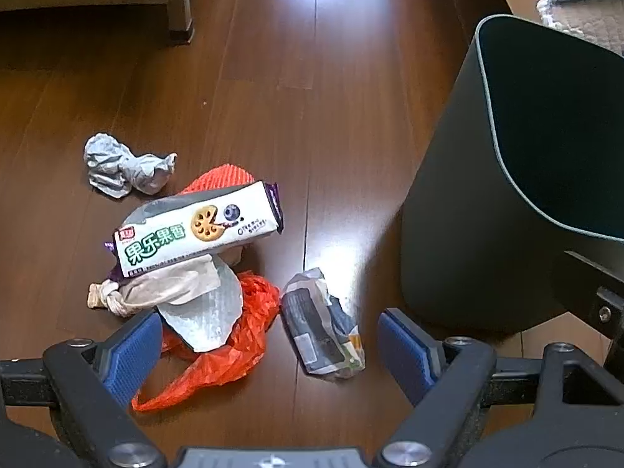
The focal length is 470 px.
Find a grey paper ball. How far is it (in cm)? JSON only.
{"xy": [123, 167], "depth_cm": 53.2}
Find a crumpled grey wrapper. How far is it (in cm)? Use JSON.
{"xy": [322, 326], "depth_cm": 45.1}
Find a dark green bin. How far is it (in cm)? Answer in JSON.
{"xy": [543, 190], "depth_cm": 48.0}
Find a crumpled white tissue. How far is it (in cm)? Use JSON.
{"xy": [203, 312], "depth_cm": 43.4}
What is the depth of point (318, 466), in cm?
5.7
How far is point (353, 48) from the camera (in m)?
0.70
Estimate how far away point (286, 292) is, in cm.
47.3
